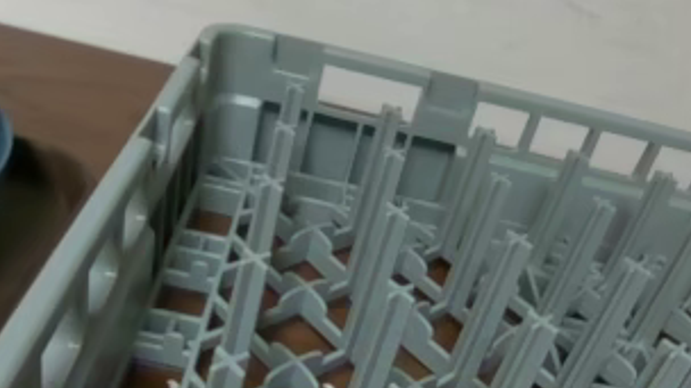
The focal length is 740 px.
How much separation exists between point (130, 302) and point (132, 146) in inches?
2.46

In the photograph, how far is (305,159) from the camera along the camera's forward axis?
422 millimetres

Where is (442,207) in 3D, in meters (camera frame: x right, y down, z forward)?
(0.058, 0.008, 0.447)

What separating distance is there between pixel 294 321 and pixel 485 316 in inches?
3.58

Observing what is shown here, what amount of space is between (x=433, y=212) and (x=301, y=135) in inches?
3.77

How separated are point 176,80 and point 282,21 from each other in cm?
27.8

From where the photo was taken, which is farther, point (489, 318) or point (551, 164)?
point (551, 164)

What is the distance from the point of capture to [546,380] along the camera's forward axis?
0.35 m

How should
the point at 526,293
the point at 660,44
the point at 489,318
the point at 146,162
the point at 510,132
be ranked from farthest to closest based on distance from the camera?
the point at 660,44, the point at 510,132, the point at 526,293, the point at 489,318, the point at 146,162

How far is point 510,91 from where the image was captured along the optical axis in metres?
0.44

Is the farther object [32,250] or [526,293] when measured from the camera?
[526,293]

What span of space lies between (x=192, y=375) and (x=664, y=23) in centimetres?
46.9

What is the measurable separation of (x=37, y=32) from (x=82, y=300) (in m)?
0.45

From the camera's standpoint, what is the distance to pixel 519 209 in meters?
0.44

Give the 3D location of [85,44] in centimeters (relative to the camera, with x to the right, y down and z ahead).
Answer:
(-21.5, -12.4, 60.8)

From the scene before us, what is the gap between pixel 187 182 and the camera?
1.225 feet

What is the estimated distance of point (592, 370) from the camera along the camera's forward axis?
1.117 ft

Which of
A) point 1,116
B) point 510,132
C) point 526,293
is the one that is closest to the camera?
point 1,116

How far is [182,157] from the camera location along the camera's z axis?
0.36 metres

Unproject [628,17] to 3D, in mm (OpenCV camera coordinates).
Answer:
(222, -139, 581)

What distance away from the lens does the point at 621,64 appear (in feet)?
1.97

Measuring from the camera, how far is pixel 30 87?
1.709 feet

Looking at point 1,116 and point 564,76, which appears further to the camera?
point 564,76
